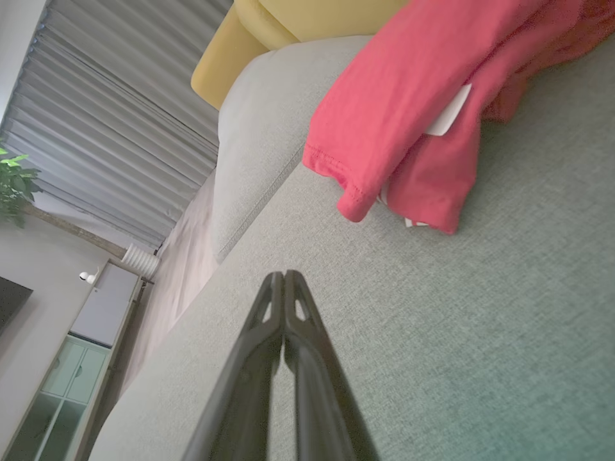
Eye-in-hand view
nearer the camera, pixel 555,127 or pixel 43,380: Pixel 555,127.
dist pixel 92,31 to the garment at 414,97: 3.88 m.
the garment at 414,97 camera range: 0.17 m.
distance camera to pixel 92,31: 2.89 m.
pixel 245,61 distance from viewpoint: 2.54 m.
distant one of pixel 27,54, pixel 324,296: Pixel 27,54.
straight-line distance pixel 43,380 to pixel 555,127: 2.51 m.
